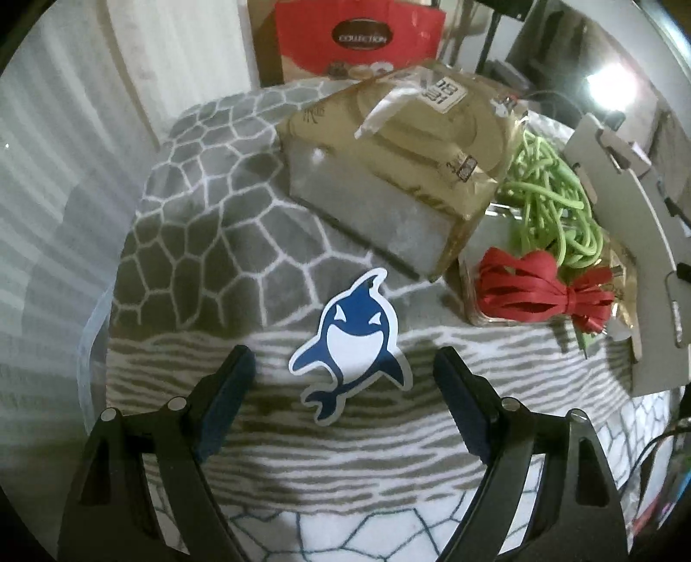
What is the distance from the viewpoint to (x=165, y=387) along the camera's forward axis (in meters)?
0.106

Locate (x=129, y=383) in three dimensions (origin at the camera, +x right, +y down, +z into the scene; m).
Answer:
(-0.118, 0.058, 0.104)

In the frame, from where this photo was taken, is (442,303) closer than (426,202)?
No

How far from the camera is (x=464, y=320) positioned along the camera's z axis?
12.2 cm

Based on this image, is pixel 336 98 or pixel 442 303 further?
pixel 442 303

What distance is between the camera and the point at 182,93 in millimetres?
213

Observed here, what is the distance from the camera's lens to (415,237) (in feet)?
0.345

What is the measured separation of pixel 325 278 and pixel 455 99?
111 millimetres

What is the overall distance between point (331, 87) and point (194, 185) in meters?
0.148

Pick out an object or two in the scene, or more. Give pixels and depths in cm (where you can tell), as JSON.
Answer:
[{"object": "red gift box", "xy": [358, 39]}, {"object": "tan paper-wrapped package", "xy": [388, 164], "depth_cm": 8.9}, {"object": "grey-and-white patterned blanket", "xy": [207, 241], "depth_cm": 13.8}]

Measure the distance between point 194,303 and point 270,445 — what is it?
80 mm

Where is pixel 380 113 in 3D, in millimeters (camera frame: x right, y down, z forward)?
(15, -67, 94)

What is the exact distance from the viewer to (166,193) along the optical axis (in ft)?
0.503

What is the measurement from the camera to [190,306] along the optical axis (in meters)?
0.123

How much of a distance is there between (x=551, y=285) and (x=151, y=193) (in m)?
0.254

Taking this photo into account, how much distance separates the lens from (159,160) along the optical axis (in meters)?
0.167

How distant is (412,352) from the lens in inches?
4.58

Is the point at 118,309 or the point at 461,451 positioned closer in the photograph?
the point at 461,451
